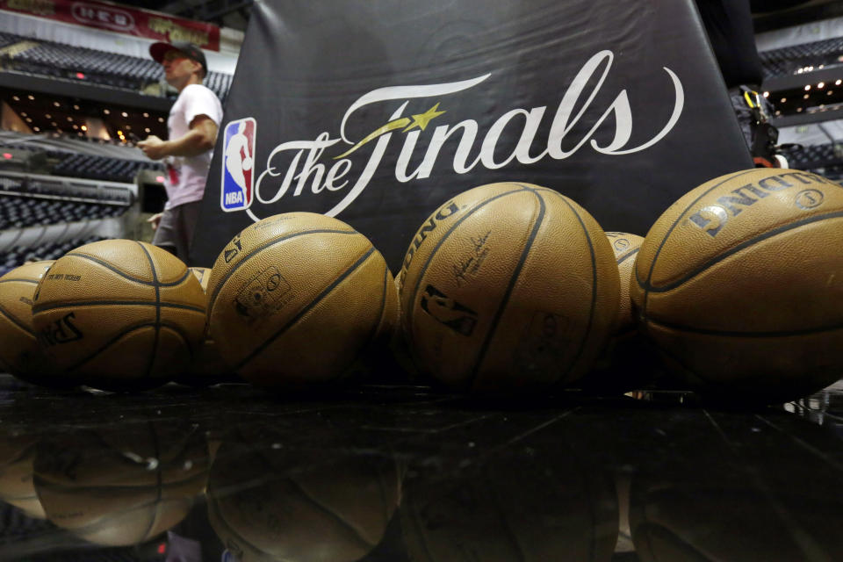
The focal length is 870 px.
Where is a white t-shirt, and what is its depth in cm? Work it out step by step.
Location: (177, 127)
Endpoints: (181, 204), (198, 84)
Span in the image = √((198 - 181)² + (204 - 84)²) = 121 px
Actual span ≈ 60.3 cm
Distance = focal length · actual span / span in the image = 870 · 60.3 / 121 = 433.6 cm
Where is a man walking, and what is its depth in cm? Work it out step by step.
Location: (183, 143)
Endpoints: (179, 257), (188, 43)
Span in the image = √((188 - 179)² + (257 - 43)²) = 214 px
Actual span ≈ 107.4 cm
Distance = focal length · actual span / span in the image = 870 · 107.4 / 214 = 436.6 cm
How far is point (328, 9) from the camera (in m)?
3.801
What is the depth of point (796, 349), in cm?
220.1
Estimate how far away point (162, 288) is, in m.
2.674
